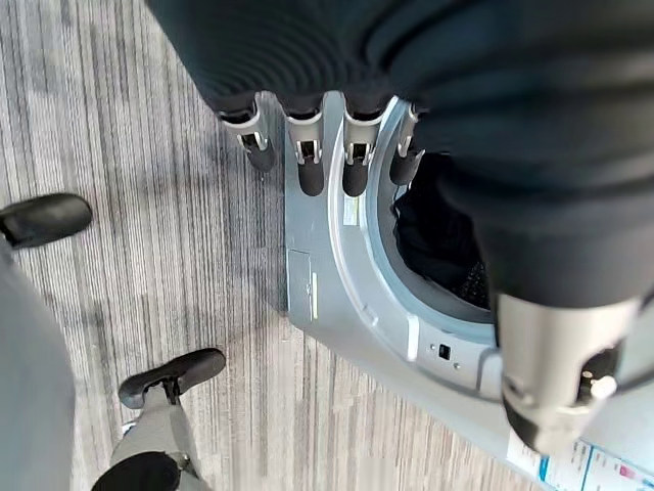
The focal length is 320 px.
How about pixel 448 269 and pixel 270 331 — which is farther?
pixel 270 331

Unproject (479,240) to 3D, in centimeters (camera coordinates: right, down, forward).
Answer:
(3.0, -0.5, 6.5)

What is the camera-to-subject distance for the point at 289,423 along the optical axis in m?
0.750

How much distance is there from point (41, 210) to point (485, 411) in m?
0.625

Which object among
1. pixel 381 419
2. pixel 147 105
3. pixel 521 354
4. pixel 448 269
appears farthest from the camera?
pixel 381 419

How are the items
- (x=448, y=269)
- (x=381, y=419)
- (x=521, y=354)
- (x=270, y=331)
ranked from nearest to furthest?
(x=521, y=354), (x=448, y=269), (x=270, y=331), (x=381, y=419)

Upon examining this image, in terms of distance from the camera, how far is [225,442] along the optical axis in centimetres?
67.3

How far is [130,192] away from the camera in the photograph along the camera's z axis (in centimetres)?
50.7

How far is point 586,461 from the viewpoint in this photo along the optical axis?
0.259 metres

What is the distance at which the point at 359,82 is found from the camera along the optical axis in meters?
0.069

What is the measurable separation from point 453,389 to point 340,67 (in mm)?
363

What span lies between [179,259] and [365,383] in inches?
22.14

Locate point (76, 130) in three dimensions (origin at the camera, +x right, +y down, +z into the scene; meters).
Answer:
(-0.378, -0.195, 0.464)

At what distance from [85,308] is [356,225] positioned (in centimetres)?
45.5

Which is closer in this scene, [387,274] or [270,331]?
[387,274]

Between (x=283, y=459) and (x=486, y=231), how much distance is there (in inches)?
33.90

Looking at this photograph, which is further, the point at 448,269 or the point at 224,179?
the point at 224,179

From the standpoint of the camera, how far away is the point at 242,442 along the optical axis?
27.31 inches

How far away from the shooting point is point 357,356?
1.557 feet

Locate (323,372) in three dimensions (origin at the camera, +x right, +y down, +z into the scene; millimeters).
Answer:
(-25, 266, 769)

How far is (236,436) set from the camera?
68.3 cm

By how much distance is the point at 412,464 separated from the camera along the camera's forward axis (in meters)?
1.027

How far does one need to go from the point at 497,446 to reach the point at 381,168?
1.122ft
